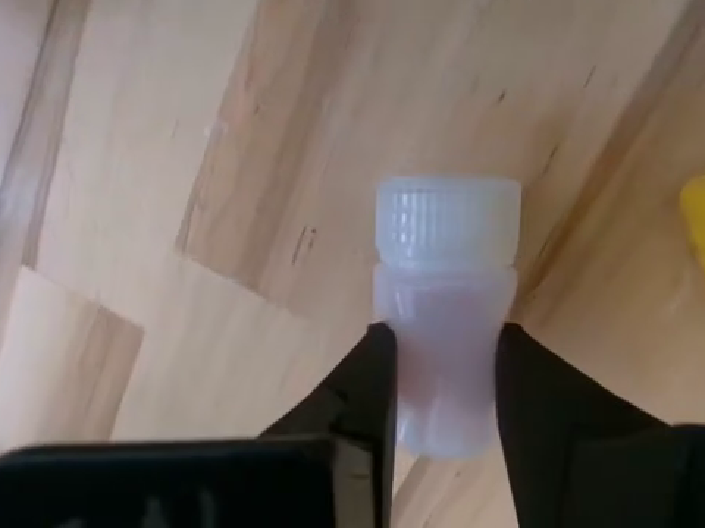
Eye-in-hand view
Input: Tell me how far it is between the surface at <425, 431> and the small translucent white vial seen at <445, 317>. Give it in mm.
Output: Straight line: 27 mm.
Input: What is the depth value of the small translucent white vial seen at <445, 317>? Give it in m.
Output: Close to 0.104 m.
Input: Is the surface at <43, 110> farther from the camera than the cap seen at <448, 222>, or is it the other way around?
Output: Looks like the surface at <43, 110>.
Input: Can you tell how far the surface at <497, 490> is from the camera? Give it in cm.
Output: 12.8 cm or so.
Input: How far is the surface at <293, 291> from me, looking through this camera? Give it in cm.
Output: Close to 13.2 cm.
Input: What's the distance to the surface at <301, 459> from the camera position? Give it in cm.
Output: Looks like 3.8 cm.
